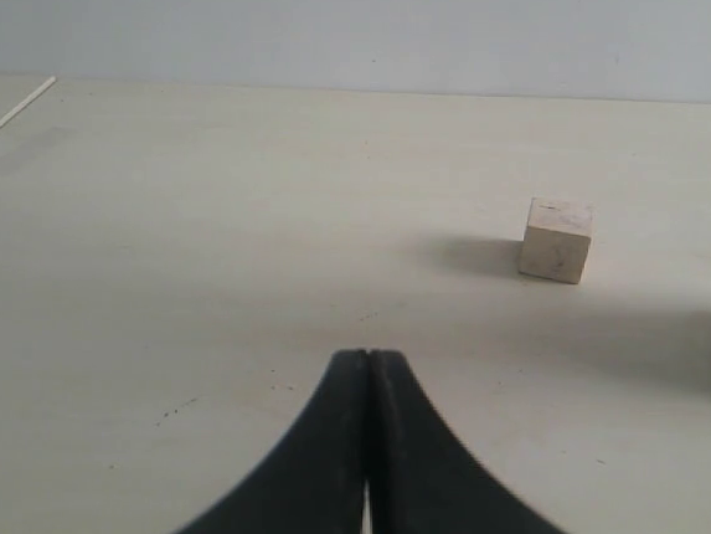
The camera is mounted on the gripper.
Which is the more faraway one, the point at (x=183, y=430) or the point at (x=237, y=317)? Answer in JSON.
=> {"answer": "point at (x=237, y=317)"}
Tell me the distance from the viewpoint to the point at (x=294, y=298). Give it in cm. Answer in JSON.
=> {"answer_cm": 39.5}
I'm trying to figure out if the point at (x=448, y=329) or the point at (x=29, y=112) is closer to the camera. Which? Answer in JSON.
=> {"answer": "point at (x=448, y=329)"}
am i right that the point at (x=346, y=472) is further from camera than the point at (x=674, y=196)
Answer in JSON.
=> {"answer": false}
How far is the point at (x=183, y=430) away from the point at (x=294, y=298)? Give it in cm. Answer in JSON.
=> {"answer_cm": 10.9}
